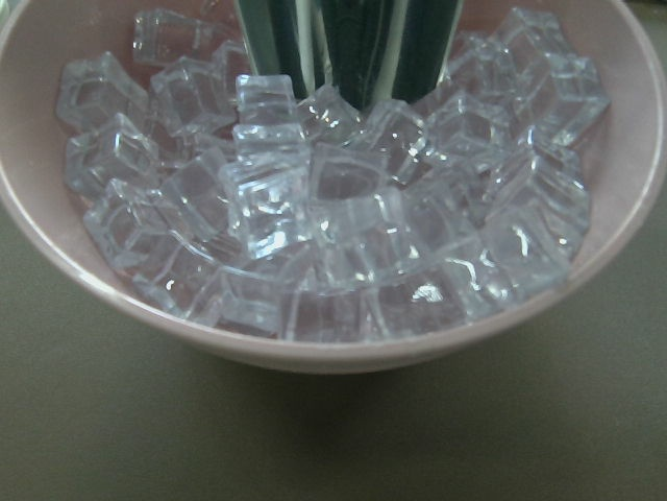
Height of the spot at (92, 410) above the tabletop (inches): 0
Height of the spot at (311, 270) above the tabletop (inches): 3
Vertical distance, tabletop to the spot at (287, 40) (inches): 3
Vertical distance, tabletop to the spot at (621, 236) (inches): 4
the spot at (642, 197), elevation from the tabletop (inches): 4
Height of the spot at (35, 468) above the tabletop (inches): 0
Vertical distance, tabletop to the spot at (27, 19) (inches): 4
